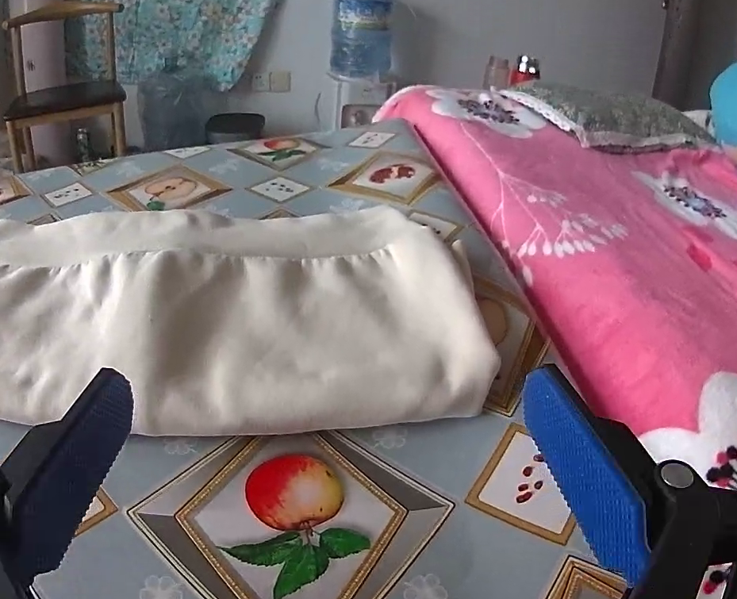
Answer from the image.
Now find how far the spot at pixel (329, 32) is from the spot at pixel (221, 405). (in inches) 80.8 in
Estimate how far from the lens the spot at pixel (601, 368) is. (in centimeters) The camera is 35.4 cm from the spot at pixel (601, 368).
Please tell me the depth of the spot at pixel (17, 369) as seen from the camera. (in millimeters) Roughly 260 mm.
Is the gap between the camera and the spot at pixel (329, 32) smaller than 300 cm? yes
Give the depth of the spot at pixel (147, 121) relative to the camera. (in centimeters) I'd say 170.9 cm.
